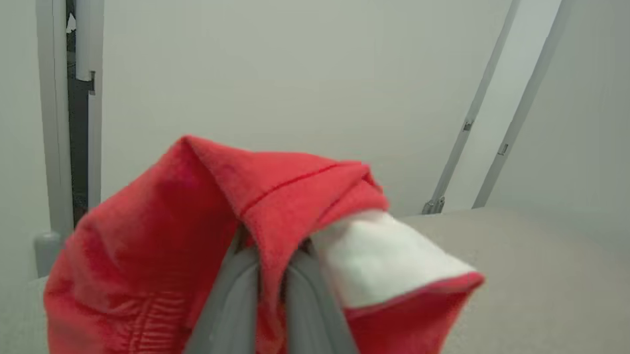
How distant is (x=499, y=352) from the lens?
0.301 metres

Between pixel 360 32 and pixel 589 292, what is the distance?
1.901 ft

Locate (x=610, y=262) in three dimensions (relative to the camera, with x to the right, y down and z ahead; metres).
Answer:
(0.496, 0.145, 0.580)

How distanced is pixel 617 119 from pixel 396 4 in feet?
1.737

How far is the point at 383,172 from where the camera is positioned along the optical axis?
0.962 m

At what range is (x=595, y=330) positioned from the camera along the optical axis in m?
0.374

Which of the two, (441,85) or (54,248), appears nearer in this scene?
(54,248)

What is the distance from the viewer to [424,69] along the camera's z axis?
0.872m

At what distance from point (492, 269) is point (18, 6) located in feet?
2.271

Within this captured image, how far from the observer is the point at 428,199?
1.198 metres

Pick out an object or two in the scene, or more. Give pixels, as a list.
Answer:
- red clothing (130, 271)

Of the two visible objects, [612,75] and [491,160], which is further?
[491,160]

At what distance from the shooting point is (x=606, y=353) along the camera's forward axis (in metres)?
0.341

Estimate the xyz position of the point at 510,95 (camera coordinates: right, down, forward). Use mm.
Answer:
(515, -217, 926)

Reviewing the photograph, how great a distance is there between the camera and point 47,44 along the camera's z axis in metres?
0.383

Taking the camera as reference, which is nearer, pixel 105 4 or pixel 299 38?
pixel 105 4

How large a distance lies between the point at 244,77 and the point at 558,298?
0.560 meters

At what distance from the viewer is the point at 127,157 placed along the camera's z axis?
1.657 ft
